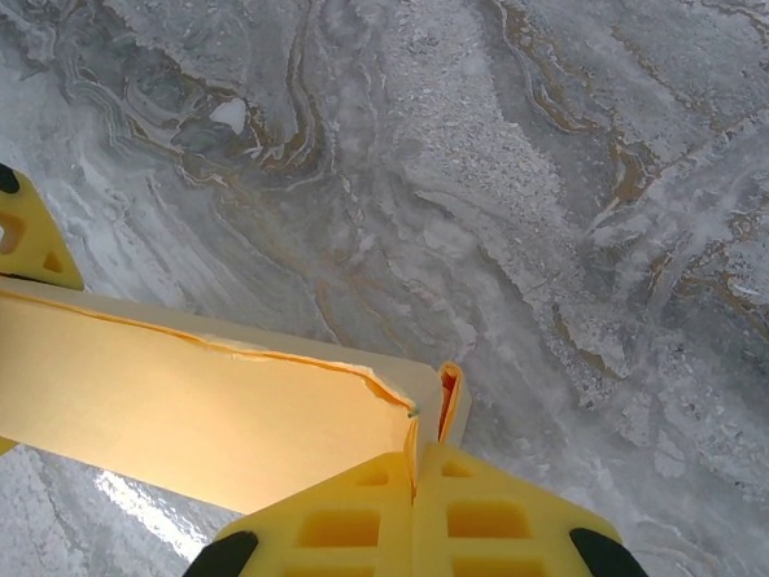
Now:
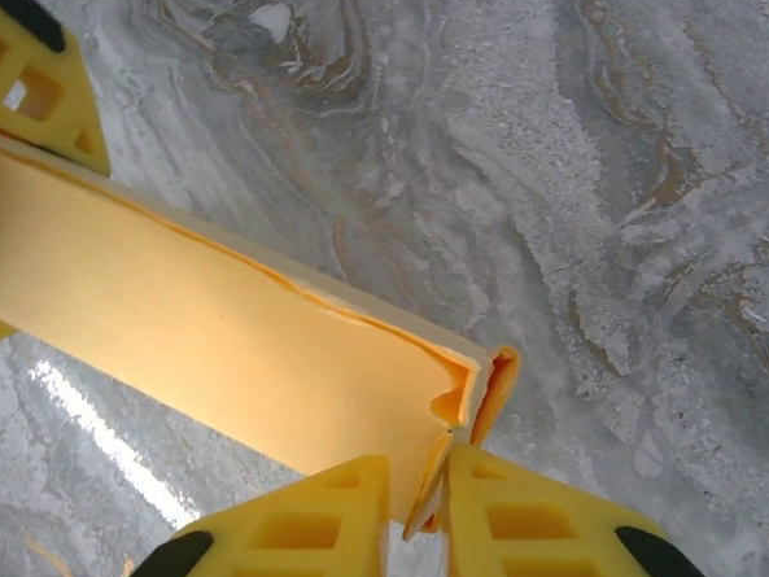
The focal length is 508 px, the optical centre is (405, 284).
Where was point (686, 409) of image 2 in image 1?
[696, 399]
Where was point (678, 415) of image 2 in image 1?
[690, 407]
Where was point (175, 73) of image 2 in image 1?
[153, 181]
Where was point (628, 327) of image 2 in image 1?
[618, 328]
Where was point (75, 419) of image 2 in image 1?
[107, 520]
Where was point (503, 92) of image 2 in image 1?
[451, 131]
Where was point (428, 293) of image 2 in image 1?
[415, 335]
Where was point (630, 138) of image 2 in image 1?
[582, 145]
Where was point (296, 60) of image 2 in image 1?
[256, 145]
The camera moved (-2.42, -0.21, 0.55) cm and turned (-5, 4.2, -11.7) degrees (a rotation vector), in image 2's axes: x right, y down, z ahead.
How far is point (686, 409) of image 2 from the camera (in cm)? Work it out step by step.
In image 1: (696, 399)
Lens distortion: small
With the camera's turn undone = (696, 399) rotated by (5, -4.2, 11.7) degrees = (621, 400)
Disparity in x = 621 - 686 = -65 px
Pixels from centre = 621 - 405 = 216 px
Depth = (focal length × move right - pixels from centre × move ahead) / disparity = (508 × (-2.42) - 216 × 0.55) / (-65) = (-1229.36 - 118.8) / (-65) = -1348.16 / (-65) = 20.7 cm
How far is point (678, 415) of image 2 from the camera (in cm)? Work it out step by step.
In image 1: (690, 407)
Lens distortion: small
With the camera's turn undone = (690, 407) rotated by (5, -4.2, 11.7) degrees = (613, 406)
Disparity in x = 613 - 678 = -65 px
Pixels from centre = 613 - 405 = 208 px
Depth = (focal length × move right - pixels from centre × move ahead) / disparity = (508 × (-2.42) - 208 × 0.55) / (-65) = (-1229.36 - 114.4) / (-65) = -1343.76 / (-65) = 20.7 cm
